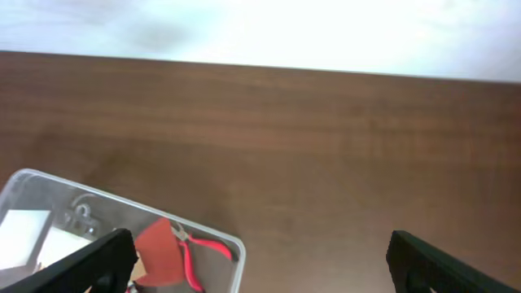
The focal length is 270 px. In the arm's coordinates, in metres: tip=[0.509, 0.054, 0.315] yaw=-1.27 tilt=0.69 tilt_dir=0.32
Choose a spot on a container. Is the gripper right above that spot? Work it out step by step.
Container: pixel (62, 212)
Where the gripper would land: (261, 222)
Gap right in the image: about -0.307 m
Gap up in the image: about 0.009 m
Image right, in the arm's axes = (cos(yaw), sin(yaw)) = (cos(-1.27), sin(-1.27)) = (0.296, -0.955)
Image up, in the arm's axes = (-sin(yaw), cos(yaw)) = (0.955, 0.296)
Move = gap right * image right + gap up * image up = -0.307 * (0.296, -0.955) + 0.009 * (0.955, 0.296) = (-0.082, 0.296) m
Goal = tip + move = (0.509, 0.054) + (-0.082, 0.296) = (0.427, 0.350) m
Distance to move = sqrt((-0.082)^2 + 0.296^2) = 0.307 m
Lined up (within 0.02 m)? 0.307 >= 0.02, so no
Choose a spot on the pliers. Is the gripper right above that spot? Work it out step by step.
Pliers: pixel (185, 237)
Where the gripper would land: (261, 222)
Gap right in the image: about -0.119 m
Gap up in the image: about -0.025 m
Image right, in the arm's axes = (cos(yaw), sin(yaw)) = (cos(-1.27), sin(-1.27)) = (0.296, -0.955)
Image up, in the arm's axes = (-sin(yaw), cos(yaw)) = (0.955, 0.296)
Move = gap right * image right + gap up * image up = -0.119 * (0.296, -0.955) + (-0.025) * (0.955, 0.296) = (-0.059, 0.106) m
Goal = tip + move = (0.509, 0.054) + (-0.059, 0.106) = (0.450, 0.160) m
Distance to move = sqrt((-0.059)^2 + 0.106^2) = 0.121 m
Lined up (within 0.02 m)? 0.121 >= 0.02, so no
